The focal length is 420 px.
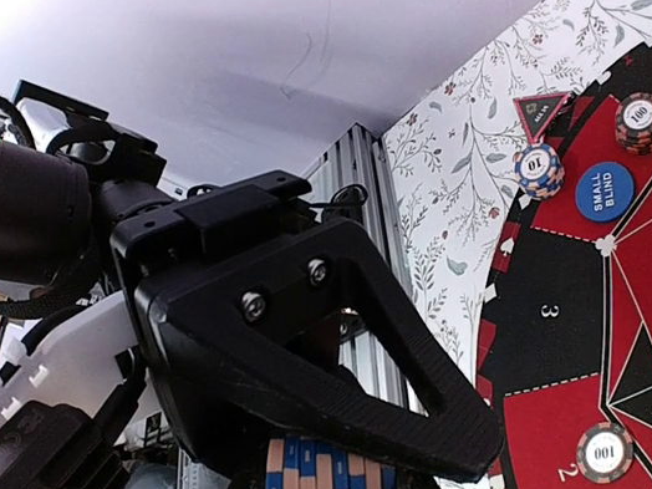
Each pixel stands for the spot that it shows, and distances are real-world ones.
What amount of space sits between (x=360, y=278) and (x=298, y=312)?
0.02 metres

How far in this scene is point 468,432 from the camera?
0.268 ft

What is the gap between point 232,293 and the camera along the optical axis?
9.6 cm

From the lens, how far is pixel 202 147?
2.129 feet

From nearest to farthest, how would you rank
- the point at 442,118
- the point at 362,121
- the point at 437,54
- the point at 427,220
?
the point at 427,220
the point at 442,118
the point at 437,54
the point at 362,121

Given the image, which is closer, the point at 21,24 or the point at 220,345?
the point at 220,345

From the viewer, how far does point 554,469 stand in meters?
0.23

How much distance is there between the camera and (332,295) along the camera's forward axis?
0.12 meters

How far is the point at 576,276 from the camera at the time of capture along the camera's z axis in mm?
269

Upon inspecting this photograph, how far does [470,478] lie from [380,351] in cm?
34.3

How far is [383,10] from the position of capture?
0.46 metres

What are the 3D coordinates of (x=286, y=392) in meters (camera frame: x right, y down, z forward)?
(-0.008, 0.030, 0.082)

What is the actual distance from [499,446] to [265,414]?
0.05 meters

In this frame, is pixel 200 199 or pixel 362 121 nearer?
pixel 200 199

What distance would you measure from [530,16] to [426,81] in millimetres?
182

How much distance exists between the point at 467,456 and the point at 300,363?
4.1 centimetres

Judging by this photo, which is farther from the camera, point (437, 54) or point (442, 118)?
point (437, 54)

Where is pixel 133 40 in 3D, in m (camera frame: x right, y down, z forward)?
(-0.256, -0.272, 0.482)

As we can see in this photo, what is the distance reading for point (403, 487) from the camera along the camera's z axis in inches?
2.95

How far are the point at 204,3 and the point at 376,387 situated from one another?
1.577 feet

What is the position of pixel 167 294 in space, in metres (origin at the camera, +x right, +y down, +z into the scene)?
(-0.036, 0.011, 0.092)

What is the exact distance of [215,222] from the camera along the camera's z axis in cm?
10.6

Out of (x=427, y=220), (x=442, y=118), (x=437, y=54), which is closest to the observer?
(x=427, y=220)
